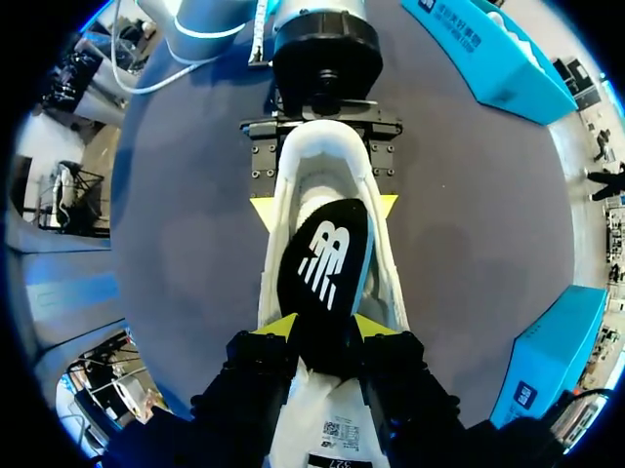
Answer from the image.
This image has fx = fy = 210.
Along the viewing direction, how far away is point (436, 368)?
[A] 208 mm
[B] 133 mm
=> [A] 208 mm
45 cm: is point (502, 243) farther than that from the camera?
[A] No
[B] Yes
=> [A] No
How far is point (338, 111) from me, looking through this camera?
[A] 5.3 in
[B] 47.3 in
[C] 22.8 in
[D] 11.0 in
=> [A] 5.3 in
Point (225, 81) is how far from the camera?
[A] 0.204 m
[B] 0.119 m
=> [A] 0.204 m
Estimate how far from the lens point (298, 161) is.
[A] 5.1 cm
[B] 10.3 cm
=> [B] 10.3 cm
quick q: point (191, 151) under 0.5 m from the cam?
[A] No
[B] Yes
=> [B] Yes
